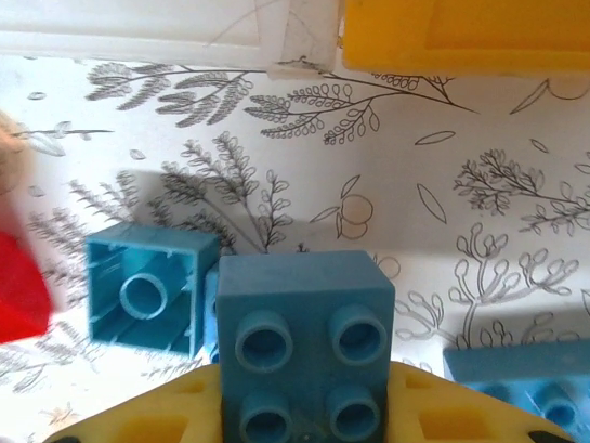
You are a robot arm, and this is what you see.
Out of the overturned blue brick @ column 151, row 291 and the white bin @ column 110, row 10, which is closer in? the white bin
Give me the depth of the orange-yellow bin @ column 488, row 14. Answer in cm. 7.7 cm
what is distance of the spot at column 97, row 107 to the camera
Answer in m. 0.128 m
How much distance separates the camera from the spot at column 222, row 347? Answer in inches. 2.9 in
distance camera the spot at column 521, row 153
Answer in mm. 117 mm
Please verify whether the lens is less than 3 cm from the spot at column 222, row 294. no
